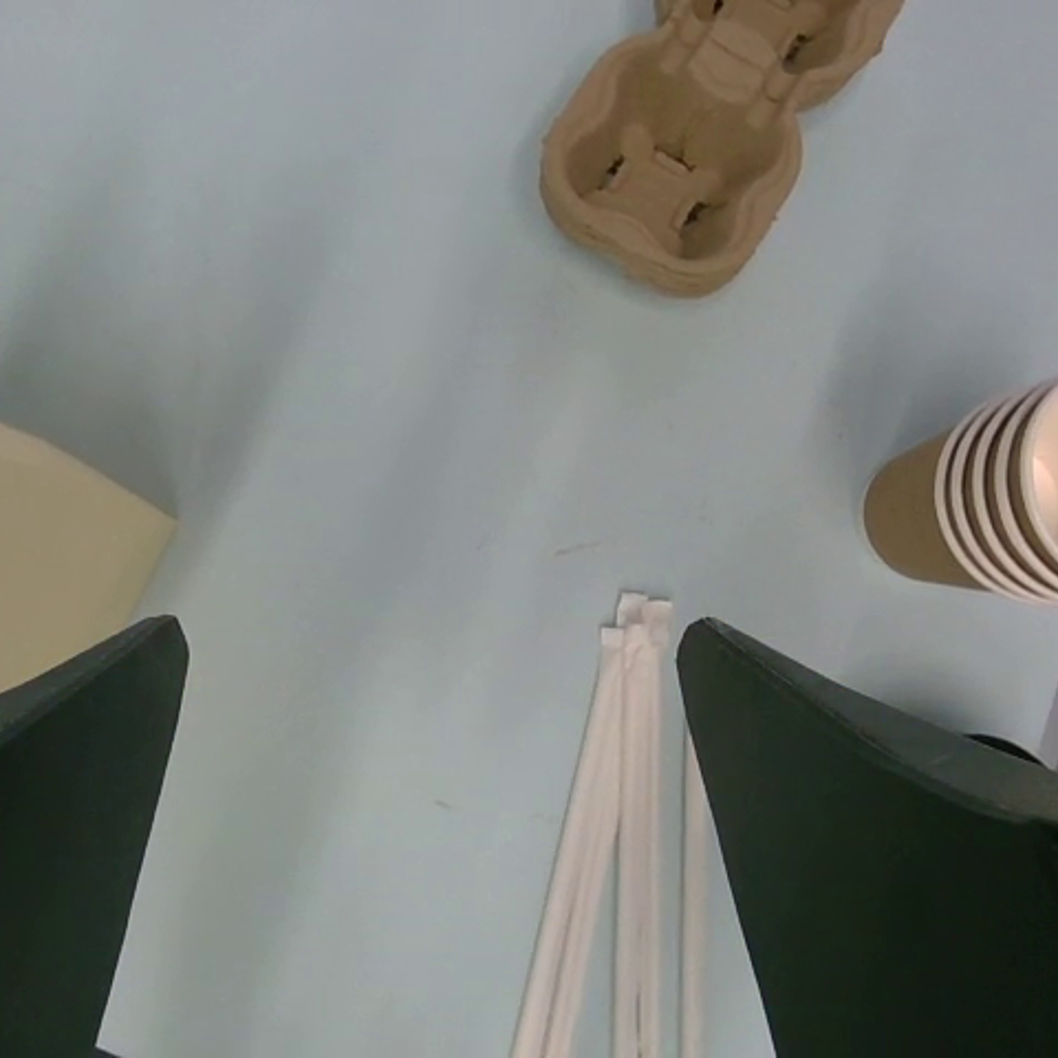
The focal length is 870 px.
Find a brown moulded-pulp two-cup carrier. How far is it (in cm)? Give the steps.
Pixel: (671, 166)
Opposite edges: (618, 45), (801, 159)
Size in pixels = sqrt((801 - 618)^2 + (159 - 45)^2) = 216 px
Real size ≈ 9.8 cm
Depth = focal length * real size / size in pixels = 870 * 9.8 / 216 = 39.5 cm
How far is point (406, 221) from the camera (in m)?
0.44
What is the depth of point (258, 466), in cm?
42.6
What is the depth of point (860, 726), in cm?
9.4
